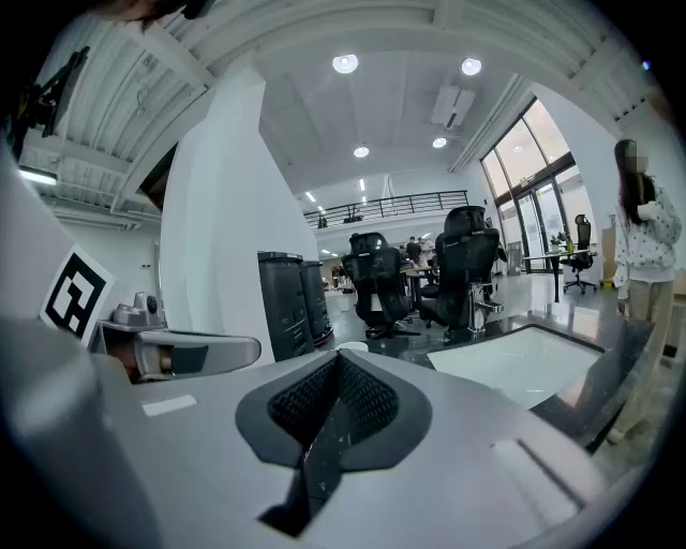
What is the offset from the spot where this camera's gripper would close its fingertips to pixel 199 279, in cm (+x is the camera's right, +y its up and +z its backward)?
(-45.2, 3.0, -31.7)

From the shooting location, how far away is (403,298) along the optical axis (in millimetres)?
1344

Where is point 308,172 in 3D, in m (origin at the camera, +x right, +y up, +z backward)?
(-1.311, 3.847, -5.573)

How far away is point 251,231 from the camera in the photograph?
0.685 metres

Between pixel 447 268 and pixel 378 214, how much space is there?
5661 millimetres

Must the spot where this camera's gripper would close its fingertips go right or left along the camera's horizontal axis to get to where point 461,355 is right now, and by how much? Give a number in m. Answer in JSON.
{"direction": "right", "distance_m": 0.340}

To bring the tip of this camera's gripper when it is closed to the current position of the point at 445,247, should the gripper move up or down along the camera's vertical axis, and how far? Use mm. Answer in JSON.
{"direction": "up", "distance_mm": 203}

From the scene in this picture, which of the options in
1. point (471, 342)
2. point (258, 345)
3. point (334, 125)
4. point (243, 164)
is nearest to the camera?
point (258, 345)

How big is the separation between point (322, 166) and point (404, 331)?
20.259ft

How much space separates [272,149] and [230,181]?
572.3 centimetres

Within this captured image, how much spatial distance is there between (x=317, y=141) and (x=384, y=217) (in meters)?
3.569

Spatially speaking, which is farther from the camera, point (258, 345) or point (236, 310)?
point (236, 310)

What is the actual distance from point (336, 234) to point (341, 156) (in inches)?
115.80

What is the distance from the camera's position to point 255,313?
0.636m

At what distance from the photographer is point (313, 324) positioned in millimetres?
1743

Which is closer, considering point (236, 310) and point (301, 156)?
point (236, 310)

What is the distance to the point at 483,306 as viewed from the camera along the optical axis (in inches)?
15.87

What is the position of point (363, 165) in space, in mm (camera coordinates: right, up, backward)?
(817, 4043, -5467)

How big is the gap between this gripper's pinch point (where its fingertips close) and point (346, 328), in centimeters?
232.6

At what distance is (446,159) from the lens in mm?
5006

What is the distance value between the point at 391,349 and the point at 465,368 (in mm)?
227

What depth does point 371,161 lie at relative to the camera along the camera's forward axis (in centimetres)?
533.7

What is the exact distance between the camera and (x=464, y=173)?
15.886 feet

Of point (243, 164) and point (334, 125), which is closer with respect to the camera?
point (243, 164)

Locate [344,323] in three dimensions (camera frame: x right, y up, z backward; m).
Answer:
(0.037, -0.829, -2.553)

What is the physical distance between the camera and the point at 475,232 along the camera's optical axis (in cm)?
79.1

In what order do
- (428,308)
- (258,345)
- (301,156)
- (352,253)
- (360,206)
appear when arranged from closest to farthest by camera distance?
(258,345)
(428,308)
(352,253)
(301,156)
(360,206)
